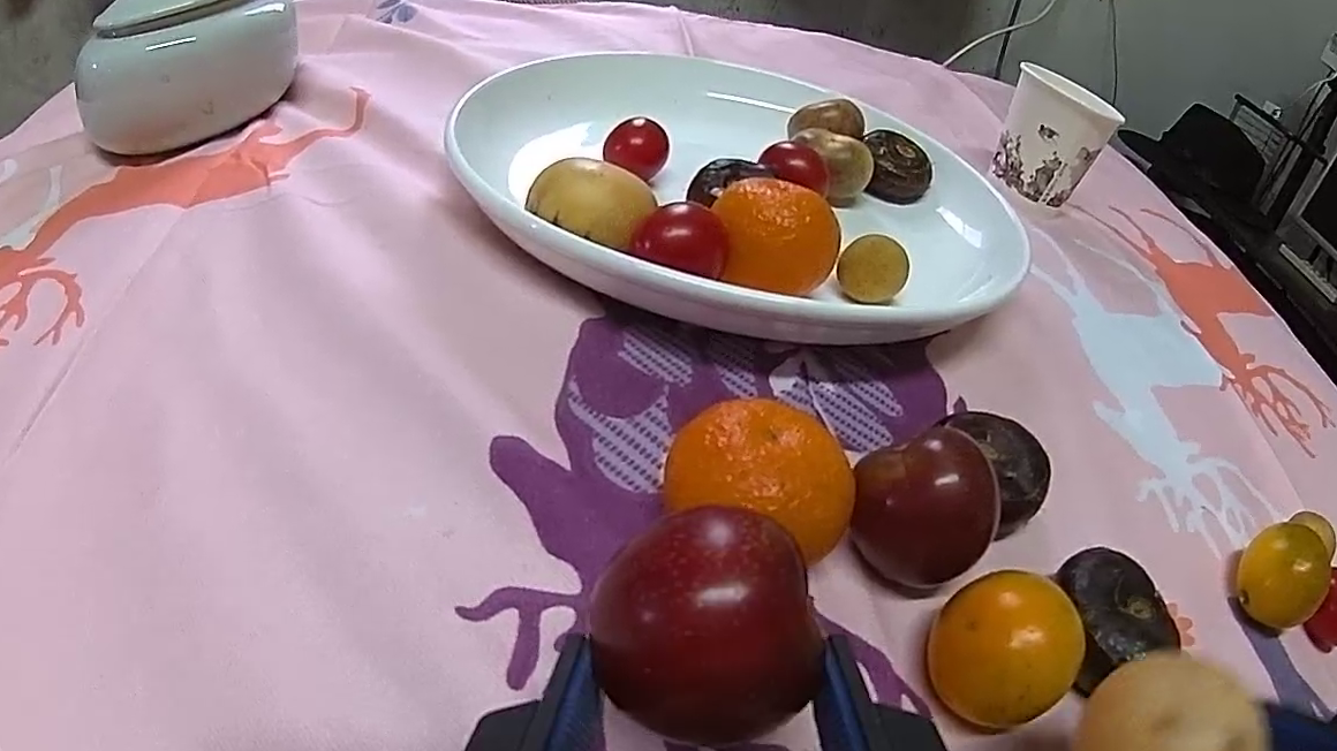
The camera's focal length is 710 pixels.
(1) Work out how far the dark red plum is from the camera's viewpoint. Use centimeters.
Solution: ~10.3 centimeters.
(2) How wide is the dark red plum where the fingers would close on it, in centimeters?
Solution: ~3.6 centimeters.
